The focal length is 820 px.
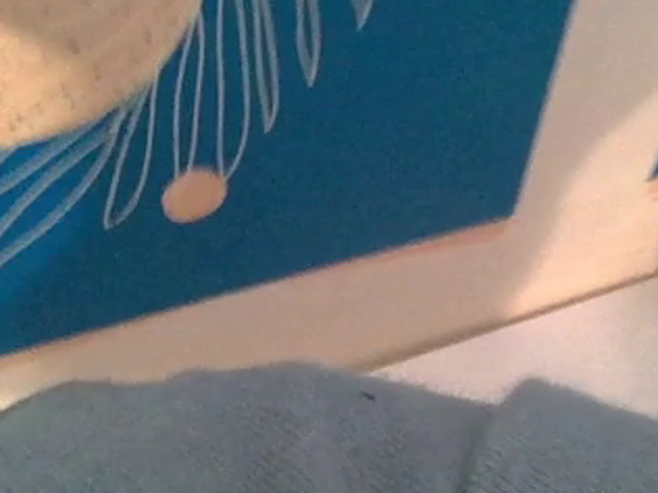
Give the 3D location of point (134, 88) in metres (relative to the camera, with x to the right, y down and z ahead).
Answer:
(-0.091, -0.074, 0.386)

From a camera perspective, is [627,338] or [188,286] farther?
[627,338]

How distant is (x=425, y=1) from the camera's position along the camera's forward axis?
16.48 inches

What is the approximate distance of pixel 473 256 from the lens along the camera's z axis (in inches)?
23.26

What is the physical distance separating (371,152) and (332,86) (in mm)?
59

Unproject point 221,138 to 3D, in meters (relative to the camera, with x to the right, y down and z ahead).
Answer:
(-0.055, -0.056, 0.427)

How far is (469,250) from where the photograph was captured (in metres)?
0.59

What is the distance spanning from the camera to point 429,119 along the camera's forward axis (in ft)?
1.57

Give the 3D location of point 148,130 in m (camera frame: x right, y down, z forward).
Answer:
(-0.088, -0.057, 0.405)

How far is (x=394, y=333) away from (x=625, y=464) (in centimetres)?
54.7

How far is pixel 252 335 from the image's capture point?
21.68 inches

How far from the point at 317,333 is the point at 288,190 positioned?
14.2 cm

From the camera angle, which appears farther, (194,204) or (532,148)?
(532,148)

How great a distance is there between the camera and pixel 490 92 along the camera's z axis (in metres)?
0.48

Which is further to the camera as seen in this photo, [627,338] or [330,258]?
[627,338]

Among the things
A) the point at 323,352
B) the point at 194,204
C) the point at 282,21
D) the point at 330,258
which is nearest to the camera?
the point at 282,21

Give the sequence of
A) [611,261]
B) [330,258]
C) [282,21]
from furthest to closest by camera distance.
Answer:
[611,261] > [330,258] > [282,21]

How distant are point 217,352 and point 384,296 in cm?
12.2

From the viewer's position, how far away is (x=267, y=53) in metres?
0.40

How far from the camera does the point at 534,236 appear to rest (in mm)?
603

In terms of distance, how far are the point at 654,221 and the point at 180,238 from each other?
0.40m

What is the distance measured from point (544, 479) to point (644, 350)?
25.02 inches

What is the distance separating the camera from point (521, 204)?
573 mm
